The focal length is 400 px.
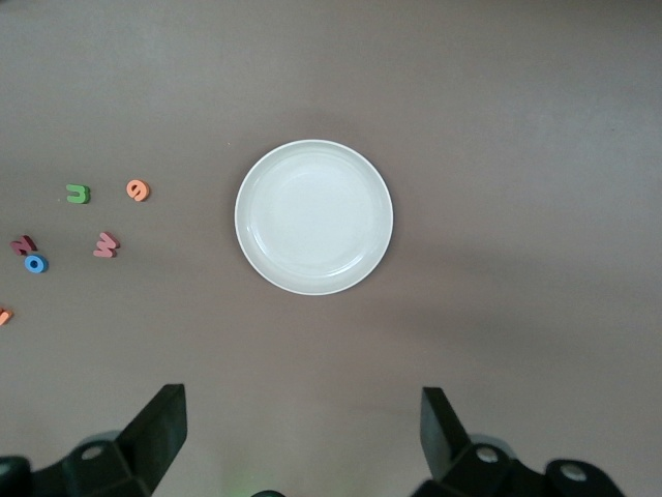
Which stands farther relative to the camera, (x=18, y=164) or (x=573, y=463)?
(x=18, y=164)

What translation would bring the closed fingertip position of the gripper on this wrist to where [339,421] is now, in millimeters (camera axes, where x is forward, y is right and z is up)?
(442, 20, -201)

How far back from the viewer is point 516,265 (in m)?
0.539

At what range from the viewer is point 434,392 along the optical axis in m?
0.137

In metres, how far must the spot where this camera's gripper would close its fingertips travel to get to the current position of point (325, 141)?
0.364

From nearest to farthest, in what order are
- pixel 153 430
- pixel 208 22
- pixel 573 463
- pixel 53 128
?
pixel 573 463 < pixel 153 430 < pixel 208 22 < pixel 53 128

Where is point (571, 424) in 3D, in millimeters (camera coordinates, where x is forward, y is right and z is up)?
(601, 360, -263)

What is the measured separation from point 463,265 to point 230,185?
0.327m

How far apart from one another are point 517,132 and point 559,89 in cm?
6.7

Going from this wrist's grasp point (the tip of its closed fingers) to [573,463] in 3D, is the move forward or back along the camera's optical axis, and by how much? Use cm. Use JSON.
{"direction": "back", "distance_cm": 6.6}

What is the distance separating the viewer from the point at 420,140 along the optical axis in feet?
1.637

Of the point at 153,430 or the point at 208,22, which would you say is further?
the point at 208,22

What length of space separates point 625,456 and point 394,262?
18.88 inches

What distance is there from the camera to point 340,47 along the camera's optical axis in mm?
472

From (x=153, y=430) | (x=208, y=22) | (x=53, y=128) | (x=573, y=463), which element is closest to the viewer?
(x=573, y=463)

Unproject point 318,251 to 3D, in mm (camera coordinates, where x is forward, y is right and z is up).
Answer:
(533, -21, -1)

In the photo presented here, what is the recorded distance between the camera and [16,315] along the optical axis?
566mm

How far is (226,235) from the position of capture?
1.750 ft

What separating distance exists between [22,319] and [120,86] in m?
0.362

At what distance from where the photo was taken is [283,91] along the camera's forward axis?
48.5 centimetres

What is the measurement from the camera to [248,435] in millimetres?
615

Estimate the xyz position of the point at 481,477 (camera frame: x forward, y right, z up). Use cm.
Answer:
(9.6, 3.6, -5.5)

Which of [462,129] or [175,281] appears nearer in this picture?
[462,129]

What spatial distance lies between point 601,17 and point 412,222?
32.0 cm

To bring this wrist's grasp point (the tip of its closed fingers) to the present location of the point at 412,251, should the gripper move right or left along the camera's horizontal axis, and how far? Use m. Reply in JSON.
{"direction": "right", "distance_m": 0.116}

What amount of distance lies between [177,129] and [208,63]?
8.9cm

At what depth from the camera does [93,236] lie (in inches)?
21.07
